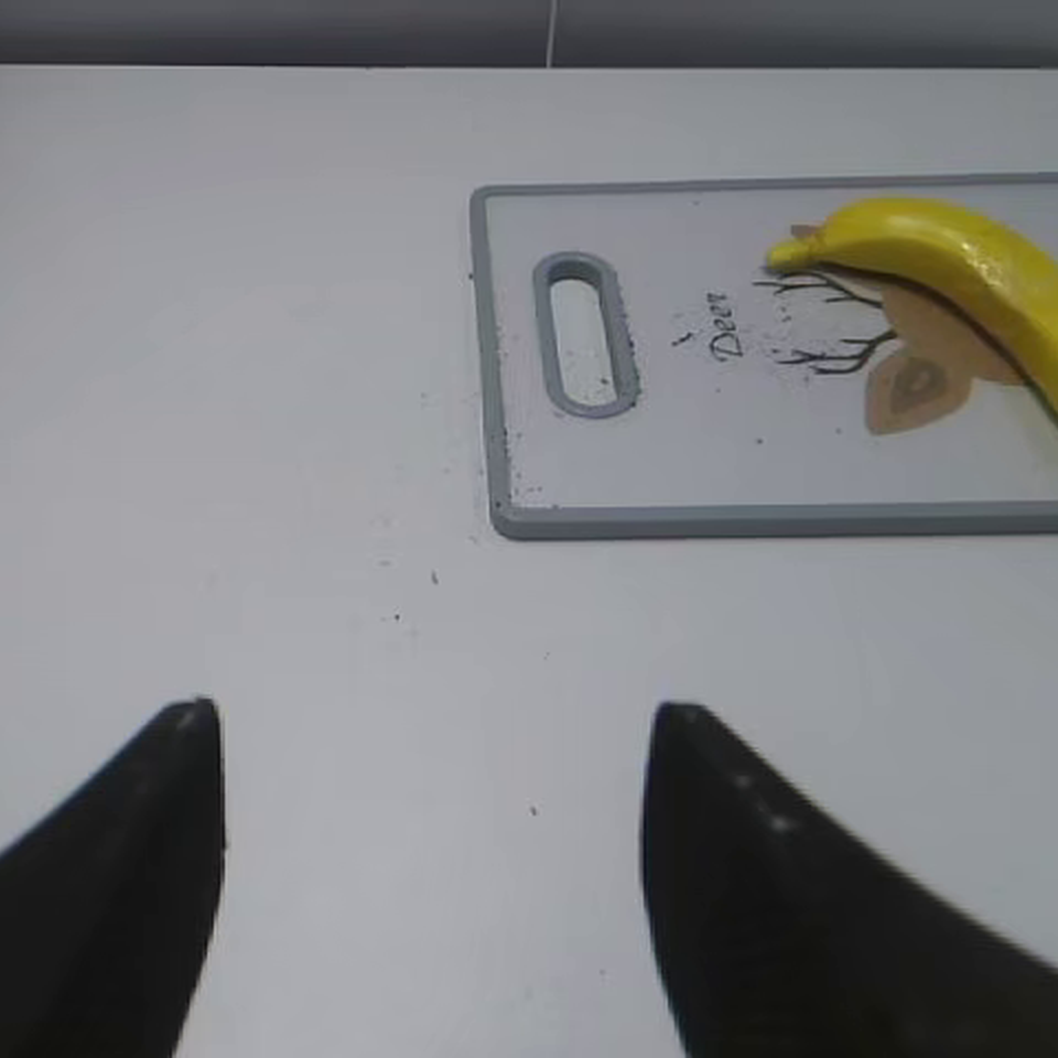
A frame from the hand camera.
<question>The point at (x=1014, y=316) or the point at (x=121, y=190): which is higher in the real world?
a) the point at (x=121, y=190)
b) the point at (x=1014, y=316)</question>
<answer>b) the point at (x=1014, y=316)</answer>
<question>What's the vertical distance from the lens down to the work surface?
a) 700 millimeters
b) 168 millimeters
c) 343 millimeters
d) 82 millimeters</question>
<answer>c) 343 millimeters</answer>
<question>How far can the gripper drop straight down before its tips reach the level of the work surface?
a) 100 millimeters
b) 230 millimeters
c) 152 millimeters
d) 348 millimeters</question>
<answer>b) 230 millimeters</answer>
